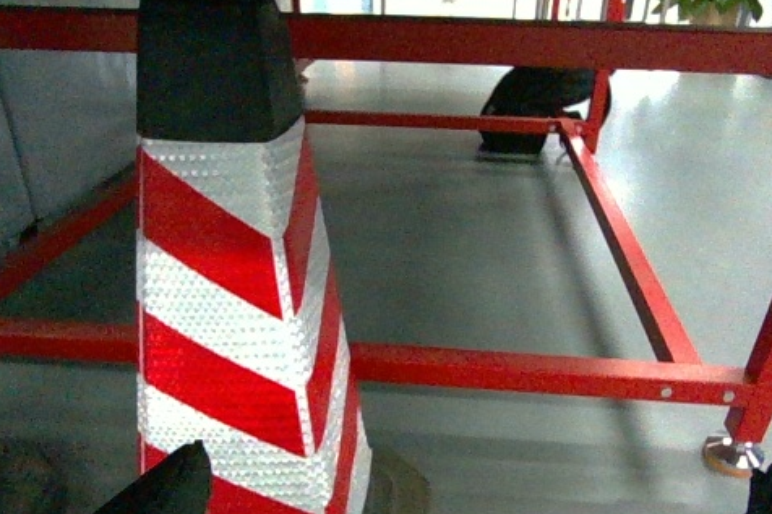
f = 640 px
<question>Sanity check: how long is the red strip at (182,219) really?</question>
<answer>121 millimeters.</answer>
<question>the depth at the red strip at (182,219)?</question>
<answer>480 millimeters.</answer>
